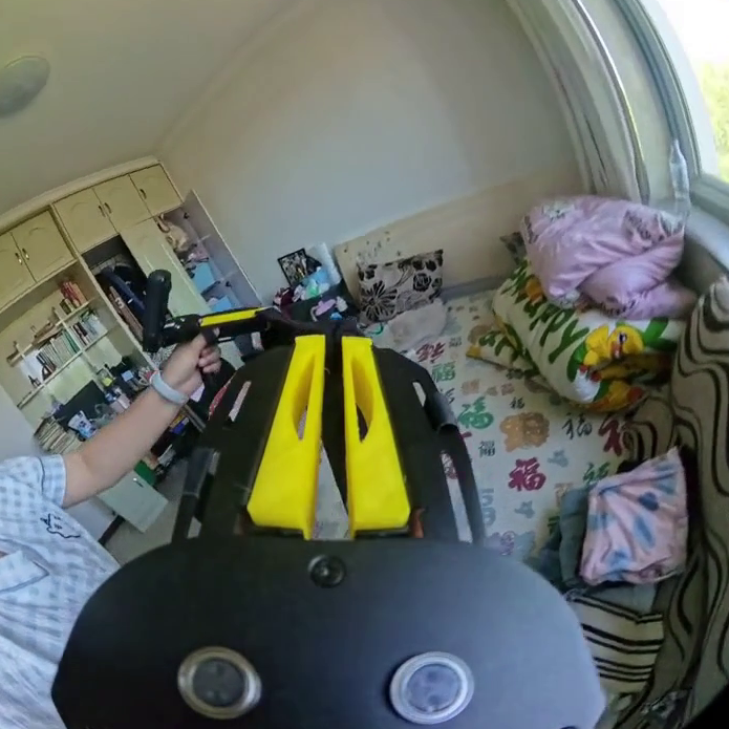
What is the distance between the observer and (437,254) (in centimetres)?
172.3

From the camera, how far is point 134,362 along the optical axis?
2.066 m

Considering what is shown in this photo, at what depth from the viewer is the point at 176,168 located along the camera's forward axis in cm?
200.7

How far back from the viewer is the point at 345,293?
2201 millimetres

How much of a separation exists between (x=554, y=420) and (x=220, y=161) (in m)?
2.771

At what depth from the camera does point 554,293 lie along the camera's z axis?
0.841 m

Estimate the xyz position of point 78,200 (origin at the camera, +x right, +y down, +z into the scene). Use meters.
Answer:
(-2.207, -1.260, 1.372)

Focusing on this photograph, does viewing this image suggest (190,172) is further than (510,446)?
Yes

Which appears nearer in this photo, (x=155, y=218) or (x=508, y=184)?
(x=508, y=184)

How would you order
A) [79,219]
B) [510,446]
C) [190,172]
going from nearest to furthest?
[510,446] < [79,219] < [190,172]

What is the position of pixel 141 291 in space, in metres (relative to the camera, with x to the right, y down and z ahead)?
(-1.859, -0.599, 1.979)

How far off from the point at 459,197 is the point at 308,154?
42.15 inches

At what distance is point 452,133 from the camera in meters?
1.388

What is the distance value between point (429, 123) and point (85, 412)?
10.714 feet

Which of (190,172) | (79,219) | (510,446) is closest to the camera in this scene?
(510,446)

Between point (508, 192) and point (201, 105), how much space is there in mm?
2375

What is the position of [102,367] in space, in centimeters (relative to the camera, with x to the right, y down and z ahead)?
(-224.3, 6.5, 191.8)

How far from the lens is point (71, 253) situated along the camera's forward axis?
1433 millimetres

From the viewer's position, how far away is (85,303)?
1.735 metres

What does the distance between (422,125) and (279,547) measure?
202.3 centimetres

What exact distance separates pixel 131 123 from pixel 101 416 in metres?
2.302

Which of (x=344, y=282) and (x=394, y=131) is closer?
(x=394, y=131)

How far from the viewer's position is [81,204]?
140.1 centimetres
